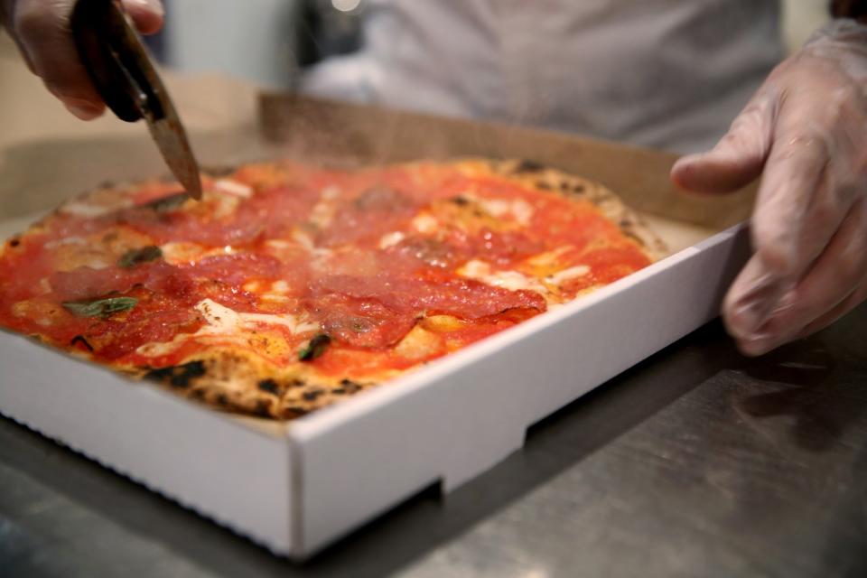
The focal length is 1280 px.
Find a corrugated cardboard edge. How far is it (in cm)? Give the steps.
Location: (484, 370)
Endpoints: (300, 504), (748, 251)
Apparent span = sqrt((748 - 300)^2 + (504 - 251)^2) = 515 px
Actual span: about 24.2 cm
Distance = focal length * actual span / apparent span = 1280 * 24.2 / 515 = 60.1 cm
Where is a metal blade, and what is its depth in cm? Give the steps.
Location: (177, 153)
Endpoints: (160, 119), (200, 198)
Apparent span = sqrt((200 - 160)^2 + (198 - 119)^2) = 89 px
Actual span: about 5.4 cm
Distance = focal length * actual span / apparent span = 1280 * 5.4 / 89 = 77.7 cm
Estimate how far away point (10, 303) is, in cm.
73.7
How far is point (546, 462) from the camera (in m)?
0.636
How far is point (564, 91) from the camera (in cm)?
108.0
